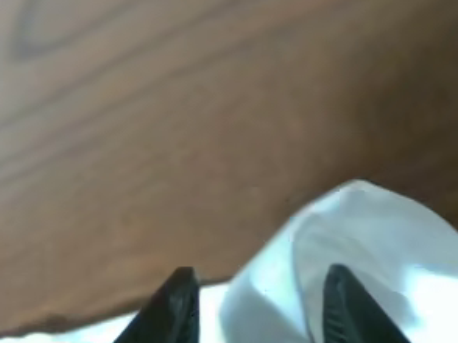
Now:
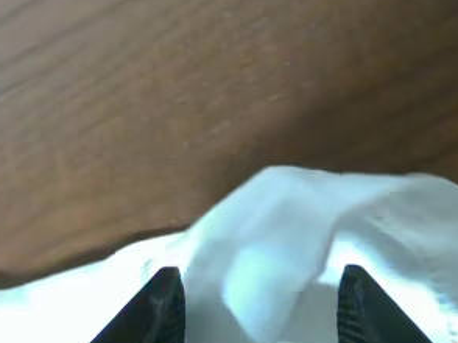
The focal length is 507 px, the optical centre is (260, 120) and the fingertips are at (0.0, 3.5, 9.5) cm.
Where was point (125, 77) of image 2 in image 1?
[168, 145]
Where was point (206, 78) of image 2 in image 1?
[238, 148]
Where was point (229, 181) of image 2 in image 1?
[261, 239]
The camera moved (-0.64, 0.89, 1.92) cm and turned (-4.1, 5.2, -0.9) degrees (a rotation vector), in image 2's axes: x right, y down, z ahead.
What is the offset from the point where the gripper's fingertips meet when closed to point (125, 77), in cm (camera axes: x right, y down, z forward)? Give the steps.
Same point in image 1: (168, 145)
Lens distortion: small
Without the rotation = (168, 145) rotated by (4.1, -5.2, 0.9) degrees = (120, 107)
Disparity in y = 107 - 77 = 30 px
Pixels from centre = 107 - 120 = -13 px
Depth = (focal length · move down - pixels from centre · move ahead) / disparity = (507 · 0.89 - (-13) · 1.92) / 30 = (451.23 - (-24.96)) / 30 = 476.19 / 30 = 15.9 cm
Right of the camera = (x - centre x) · depth / focal length = (125 - 260) · 15.9 / 507 = -4.2 cm
Down from the camera = (y - centre y) · depth / focal length = (77 - 120) · 15.9 / 507 = -1.3 cm
Offset = (right, down, depth) - fingertips = (-4.2, -1.3, 15.9) - (0.0, 3.5, 9.5) = (-4.2, -4.8, 6.4) cm
Between the fingers? no
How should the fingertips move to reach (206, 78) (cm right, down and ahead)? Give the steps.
Same point in image 1: (238, 148)
Lens distortion: small
Without the rotation = (238, 148) rotated by (4.1, -5.2, 0.9) degrees = (191, 111)
Disparity in y = 111 - 78 = 33 px
Pixels from centre = 111 - 120 = -9 px
Depth = (focal length · move down - pixels from centre · move ahead) / disparity = (507 · 0.89 - (-9) · 1.92) / 33 = (451.23 - (-17.28)) / 33 = 468.51 / 33 = 14.2 cm
Right of the camera = (x - centre x) · depth / focal length = (206 - 260) · 14.2 / 507 = -1.5 cm
Down from the camera = (y - centre y) · depth / focal length = (78 - 120) · 14.2 / 507 = -1.2 cm
Offset = (right, down, depth) - fingertips = (-1.5, -1.2, 14.2) - (0.0, 3.5, 9.5) = (-1.5, -4.7, 4.7) cm
Between the fingers? no
